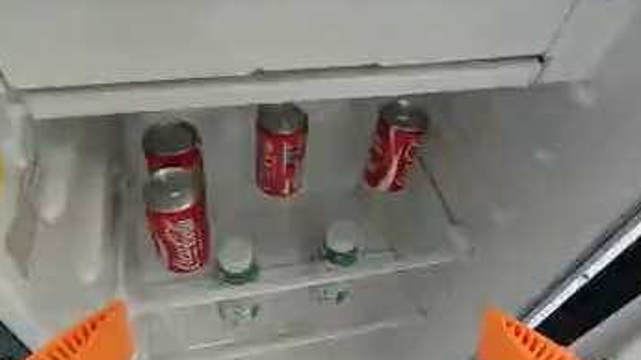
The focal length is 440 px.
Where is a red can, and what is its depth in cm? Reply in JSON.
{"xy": [175, 206], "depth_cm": 39.0}
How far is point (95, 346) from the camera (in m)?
0.151
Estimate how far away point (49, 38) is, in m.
0.209
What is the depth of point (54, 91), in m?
0.241
